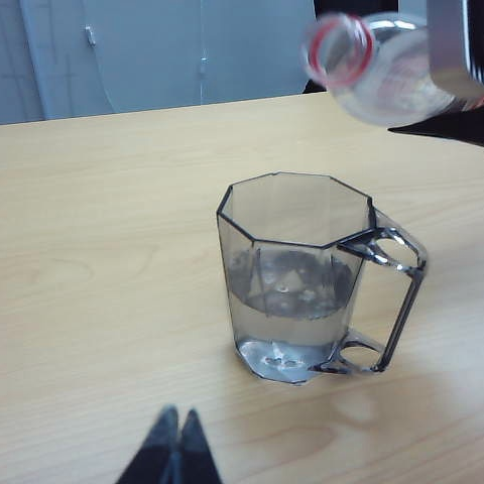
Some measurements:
Operator: How far is the mug at (x=298, y=232) displaced sideways from the gripper fingers?
Robot: 0.05m to the right
Operator: Does the end effector need a leftward or rightward shift to align with the bottle at (x=370, y=61)?
Robot: Right
Operator: If the hand keeps moving straight where it points, how far until the fingertips are level with the mug at (x=298, y=232)?
Robot: About 0.18m
